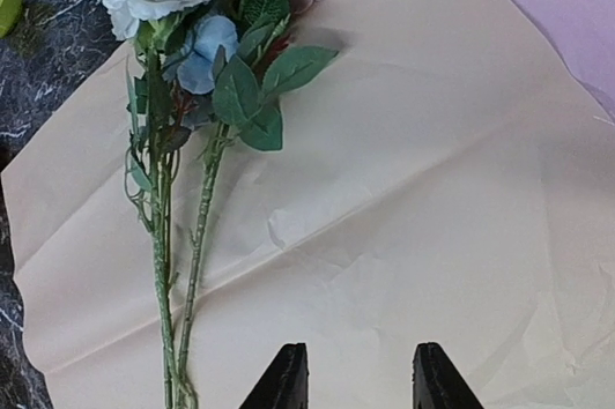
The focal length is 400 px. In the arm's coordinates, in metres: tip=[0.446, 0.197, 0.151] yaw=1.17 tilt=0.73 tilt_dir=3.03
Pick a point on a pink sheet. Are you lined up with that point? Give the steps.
Pink sheet: at (597, 0)
Spot straight below the gripper: (416, 305)
Offset right in the picture ≈ 0.138 m
Offset up in the picture ≈ 0.190 m
Picture right, in the arm's axes = (cos(yaw), sin(yaw)) = (cos(1.17), sin(1.17)) = (0.390, 0.921)
Picture up, in the arm's axes = (-sin(yaw), cos(yaw)) = (-0.921, 0.390)
Move = offset right × picture right + offset up × picture up = 0.138 × (0.390, 0.921) + 0.190 × (-0.921, 0.390) = (-0.121, 0.201) m
Target = tip + move = (0.446, 0.197) + (-0.121, 0.201) = (0.325, 0.398) m
Distance to move = √((-0.121)² + 0.201²) = 0.235 m
Lined up (within 0.02 m)? 0.235 ≥ 0.02, so no
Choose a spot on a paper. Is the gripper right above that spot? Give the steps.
Paper: at (453, 200)
Spot straight below the gripper: (416, 305)
Offset right in the picture ≈ 0.022 m
Offset up in the picture ≈ 0.058 m
Picture right, in the arm's axes = (cos(yaw), sin(yaw)) = (cos(1.17), sin(1.17)) = (0.390, 0.921)
Picture up, in the arm's axes = (-sin(yaw), cos(yaw)) = (-0.921, 0.390)
Move = offset right × picture right + offset up × picture up = 0.022 × (0.390, 0.921) + 0.058 × (-0.921, 0.390) = (-0.045, 0.043) m
Target = tip + move = (0.446, 0.197) + (-0.045, 0.043) = (0.401, 0.240) m
Distance to move = √((-0.045)² + 0.043²) = 0.062 m
Lined up (within 0.02 m)? 0.062 ≥ 0.02, so no
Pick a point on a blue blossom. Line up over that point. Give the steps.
Blue blossom: at (214, 31)
Spot straight below the gripper: (416, 305)
Offset right in the picture ≈ -0.116 m
Offset up in the picture ≈ 0.165 m
Picture right, in the arm's axes = (cos(yaw), sin(yaw)) = (cos(1.17), sin(1.17)) = (0.390, 0.921)
Picture up, in the arm's axes = (-sin(yaw), cos(yaw)) = (-0.921, 0.390)
Move = offset right × picture right + offset up × picture up = -0.116 × (0.390, 0.921) + 0.165 × (-0.921, 0.390) = (-0.197, -0.042) m
Target = tip + move = (0.446, 0.197) + (-0.197, -0.042) = (0.249, 0.155) m
Distance to move = √((-0.197)² + (-0.042)²) = 0.201 m
Lined up already (within 0.02 m)? 0.201 ≥ 0.02, so no
